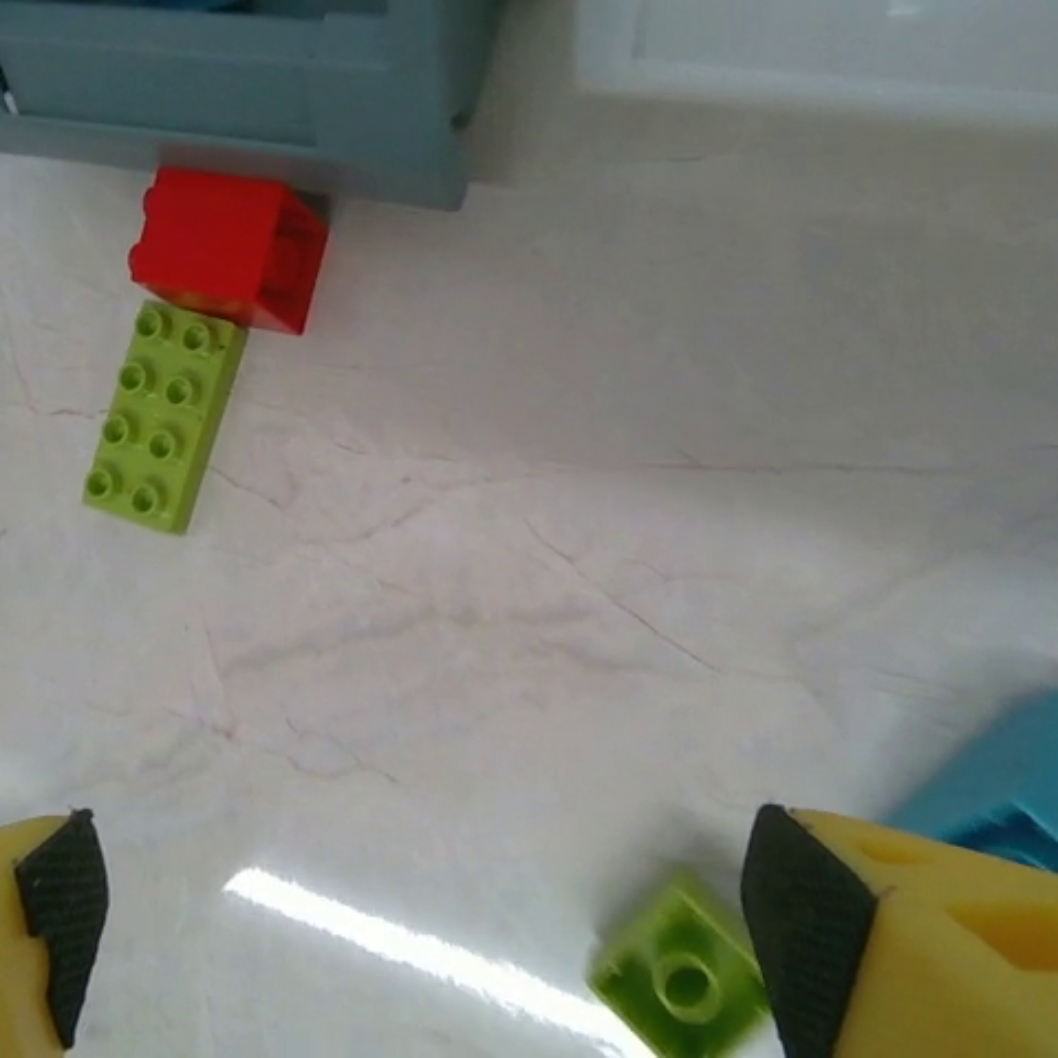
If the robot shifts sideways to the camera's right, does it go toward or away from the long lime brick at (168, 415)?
away from

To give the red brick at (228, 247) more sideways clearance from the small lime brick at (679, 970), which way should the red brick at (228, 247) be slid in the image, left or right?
left

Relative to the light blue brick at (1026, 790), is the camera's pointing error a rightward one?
no

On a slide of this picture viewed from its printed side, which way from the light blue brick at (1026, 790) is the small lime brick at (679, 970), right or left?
left

